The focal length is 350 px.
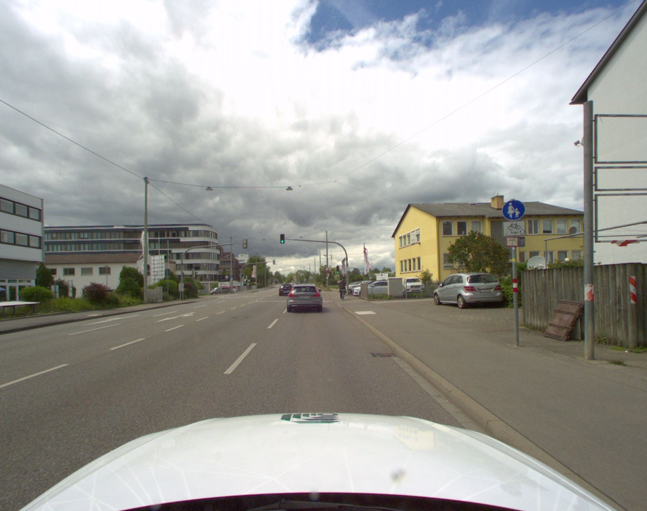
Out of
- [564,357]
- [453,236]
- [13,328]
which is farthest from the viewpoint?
[453,236]

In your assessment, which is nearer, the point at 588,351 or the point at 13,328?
the point at 588,351

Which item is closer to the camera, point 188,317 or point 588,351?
point 588,351

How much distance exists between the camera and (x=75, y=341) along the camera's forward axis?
9.58 metres

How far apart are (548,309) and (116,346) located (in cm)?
1090

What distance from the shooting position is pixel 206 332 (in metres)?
11.0

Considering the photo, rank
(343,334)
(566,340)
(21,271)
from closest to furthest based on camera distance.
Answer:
(566,340) < (343,334) < (21,271)

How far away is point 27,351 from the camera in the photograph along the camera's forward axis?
8225 mm

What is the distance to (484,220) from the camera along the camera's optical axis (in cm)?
3741

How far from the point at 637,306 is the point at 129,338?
12.1 meters

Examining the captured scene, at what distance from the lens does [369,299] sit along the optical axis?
91.3ft

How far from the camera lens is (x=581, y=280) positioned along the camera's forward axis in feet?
25.7

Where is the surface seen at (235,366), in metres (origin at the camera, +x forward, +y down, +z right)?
(6.41, 2.08, -1.68)

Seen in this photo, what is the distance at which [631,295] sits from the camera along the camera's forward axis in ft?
21.7

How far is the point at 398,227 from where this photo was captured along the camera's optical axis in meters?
48.7

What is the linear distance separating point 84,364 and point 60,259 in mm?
69449

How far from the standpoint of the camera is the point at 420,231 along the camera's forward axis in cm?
4134

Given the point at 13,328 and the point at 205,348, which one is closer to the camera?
the point at 205,348

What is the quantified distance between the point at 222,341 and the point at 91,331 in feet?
21.4

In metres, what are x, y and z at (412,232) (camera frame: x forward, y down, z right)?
(43.59, -2.69, 10.74)

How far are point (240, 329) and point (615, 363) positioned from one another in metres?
9.66

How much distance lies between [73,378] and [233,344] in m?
3.82

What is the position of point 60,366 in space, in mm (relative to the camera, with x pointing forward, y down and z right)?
(6343, 2126, -5105)
